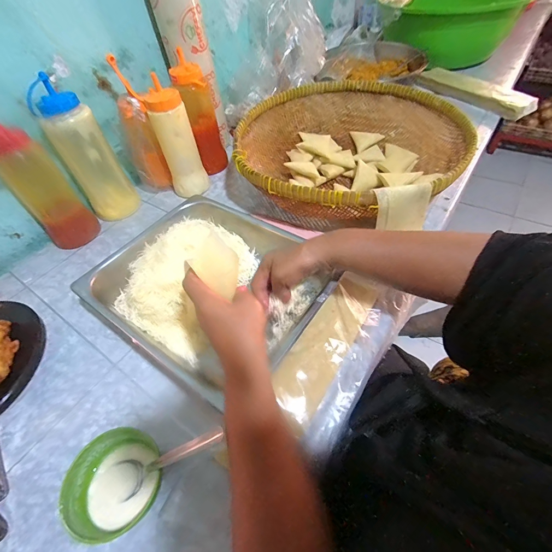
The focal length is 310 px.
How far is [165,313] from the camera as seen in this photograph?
1.430 ft

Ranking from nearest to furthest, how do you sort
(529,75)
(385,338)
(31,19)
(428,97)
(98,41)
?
(385,338), (31,19), (98,41), (428,97), (529,75)

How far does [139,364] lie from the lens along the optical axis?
429mm

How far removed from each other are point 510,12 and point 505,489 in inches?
41.78

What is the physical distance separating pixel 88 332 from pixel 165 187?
0.353 metres

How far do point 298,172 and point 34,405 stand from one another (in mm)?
568

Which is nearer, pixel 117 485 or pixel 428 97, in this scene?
pixel 117 485

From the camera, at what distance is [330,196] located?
1.533 ft

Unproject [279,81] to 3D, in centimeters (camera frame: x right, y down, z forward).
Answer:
(0.7, -44.7, 71.7)

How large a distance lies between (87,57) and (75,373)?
0.540 m

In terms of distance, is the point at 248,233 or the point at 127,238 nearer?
the point at 248,233

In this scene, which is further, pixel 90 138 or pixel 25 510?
pixel 90 138

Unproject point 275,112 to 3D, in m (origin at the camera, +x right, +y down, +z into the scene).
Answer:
(-0.001, -0.372, 0.709)

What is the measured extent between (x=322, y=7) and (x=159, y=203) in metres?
0.927

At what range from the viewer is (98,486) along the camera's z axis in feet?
1.070

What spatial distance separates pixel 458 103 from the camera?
82.7 cm

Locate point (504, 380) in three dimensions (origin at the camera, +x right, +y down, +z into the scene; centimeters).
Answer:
(24.1, 11.1, 33.0)

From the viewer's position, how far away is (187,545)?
29.6 cm

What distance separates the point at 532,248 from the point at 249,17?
0.860 meters

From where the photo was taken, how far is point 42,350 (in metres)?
0.460

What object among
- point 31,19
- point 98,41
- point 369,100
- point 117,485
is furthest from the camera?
point 369,100

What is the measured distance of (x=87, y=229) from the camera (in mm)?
604

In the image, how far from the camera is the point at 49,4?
1.595 feet
